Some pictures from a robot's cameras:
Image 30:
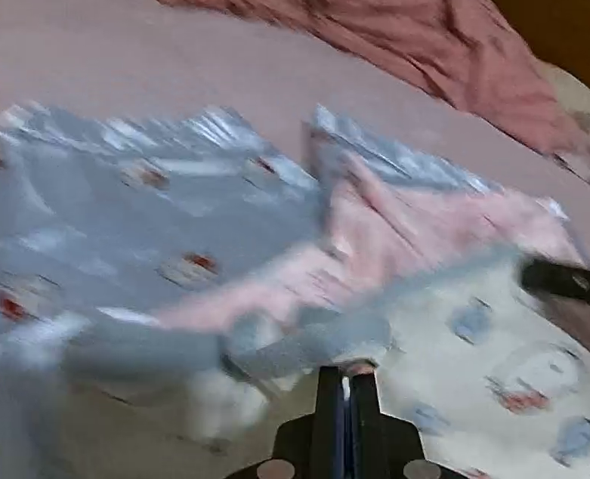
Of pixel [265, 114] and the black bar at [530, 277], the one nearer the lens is the black bar at [530, 277].
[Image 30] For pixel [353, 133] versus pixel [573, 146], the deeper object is pixel [573, 146].
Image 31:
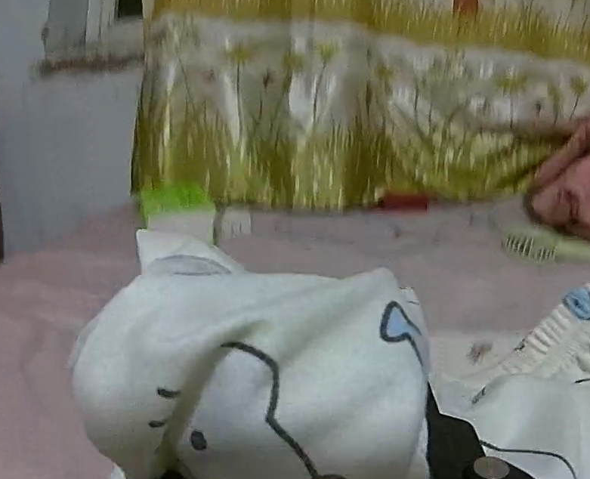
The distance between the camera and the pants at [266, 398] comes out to 66 mm.
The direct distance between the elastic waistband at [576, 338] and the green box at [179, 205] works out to 591 mm.
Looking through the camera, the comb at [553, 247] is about 639 mm away.
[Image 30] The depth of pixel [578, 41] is 969 mm.
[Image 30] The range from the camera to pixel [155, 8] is 613 mm.
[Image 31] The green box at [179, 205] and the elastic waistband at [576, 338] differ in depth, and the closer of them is the elastic waistband.
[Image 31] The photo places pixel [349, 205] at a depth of 823 mm.
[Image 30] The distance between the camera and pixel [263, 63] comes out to 542 mm.
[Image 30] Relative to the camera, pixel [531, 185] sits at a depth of 524 mm.
